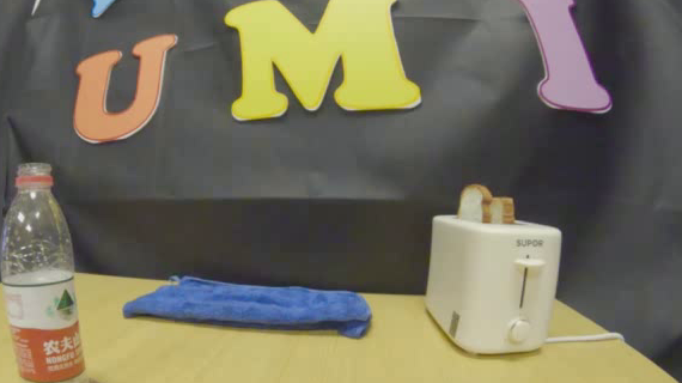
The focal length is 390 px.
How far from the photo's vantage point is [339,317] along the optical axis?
47.0cm

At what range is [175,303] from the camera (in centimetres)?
48.7

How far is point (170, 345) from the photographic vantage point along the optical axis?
378 millimetres

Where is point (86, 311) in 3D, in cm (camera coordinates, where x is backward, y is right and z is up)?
(-46.4, -38.9, -20.5)

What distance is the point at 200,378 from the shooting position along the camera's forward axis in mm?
304

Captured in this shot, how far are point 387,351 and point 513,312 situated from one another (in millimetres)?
160

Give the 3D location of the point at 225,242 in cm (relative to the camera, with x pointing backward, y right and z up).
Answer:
(-69.4, -21.9, -10.9)

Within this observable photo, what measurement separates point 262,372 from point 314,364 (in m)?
0.059

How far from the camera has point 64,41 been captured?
0.860 metres

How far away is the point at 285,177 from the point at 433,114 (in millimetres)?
298

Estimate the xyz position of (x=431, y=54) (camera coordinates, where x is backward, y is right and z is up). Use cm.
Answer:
(-64.4, 18.1, 28.4)

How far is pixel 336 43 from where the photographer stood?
2.265ft

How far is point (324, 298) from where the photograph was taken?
1.817 feet

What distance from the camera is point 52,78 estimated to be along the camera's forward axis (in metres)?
0.836

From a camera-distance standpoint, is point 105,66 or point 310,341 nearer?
point 310,341

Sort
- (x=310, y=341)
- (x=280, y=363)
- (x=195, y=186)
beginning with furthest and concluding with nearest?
(x=195, y=186)
(x=310, y=341)
(x=280, y=363)

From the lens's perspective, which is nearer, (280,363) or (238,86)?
(280,363)

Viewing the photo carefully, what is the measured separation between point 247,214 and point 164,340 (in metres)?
0.341

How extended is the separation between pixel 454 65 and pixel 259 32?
39.3cm

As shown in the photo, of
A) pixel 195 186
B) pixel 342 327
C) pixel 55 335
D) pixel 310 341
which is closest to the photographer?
pixel 55 335

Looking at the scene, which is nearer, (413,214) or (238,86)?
(413,214)

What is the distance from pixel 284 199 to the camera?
0.680 m

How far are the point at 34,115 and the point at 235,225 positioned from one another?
74.5 cm
